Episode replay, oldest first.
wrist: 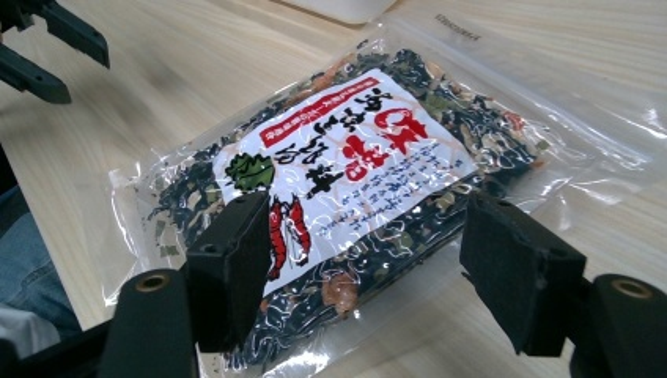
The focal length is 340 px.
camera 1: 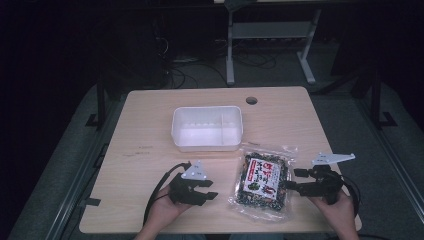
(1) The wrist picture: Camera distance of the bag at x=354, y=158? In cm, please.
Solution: about 17.9 centimetres
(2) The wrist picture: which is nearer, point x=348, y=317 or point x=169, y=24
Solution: point x=348, y=317
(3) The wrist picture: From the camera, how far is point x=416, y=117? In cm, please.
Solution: about 18.3 centimetres
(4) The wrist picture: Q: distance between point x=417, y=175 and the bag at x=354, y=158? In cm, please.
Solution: about 3.4 centimetres
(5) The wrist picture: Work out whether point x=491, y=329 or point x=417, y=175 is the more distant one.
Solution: point x=417, y=175
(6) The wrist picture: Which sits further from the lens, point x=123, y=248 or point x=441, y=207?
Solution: point x=123, y=248
